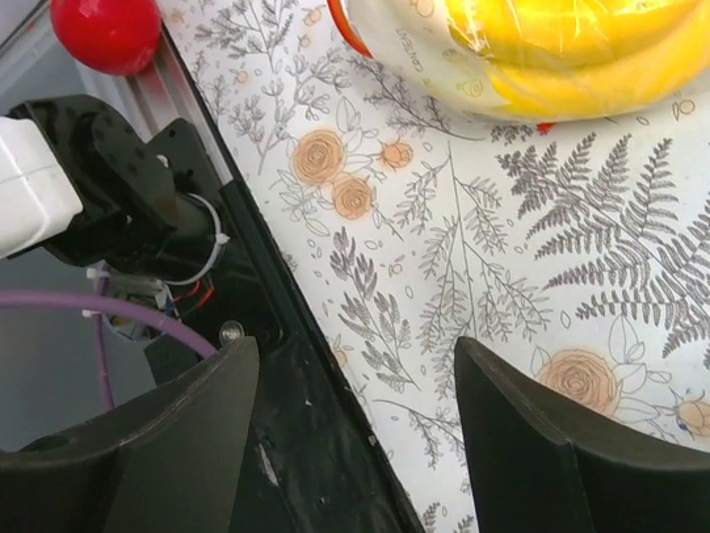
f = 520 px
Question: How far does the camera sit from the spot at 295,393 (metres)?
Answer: 0.334 m

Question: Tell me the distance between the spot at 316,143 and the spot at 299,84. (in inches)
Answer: 1.9 in

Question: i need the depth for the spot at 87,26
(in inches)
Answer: 14.9 in

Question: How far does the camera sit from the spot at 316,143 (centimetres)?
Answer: 35.6 cm

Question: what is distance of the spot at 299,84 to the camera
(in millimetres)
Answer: 369 mm

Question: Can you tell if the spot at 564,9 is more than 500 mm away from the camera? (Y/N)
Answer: N

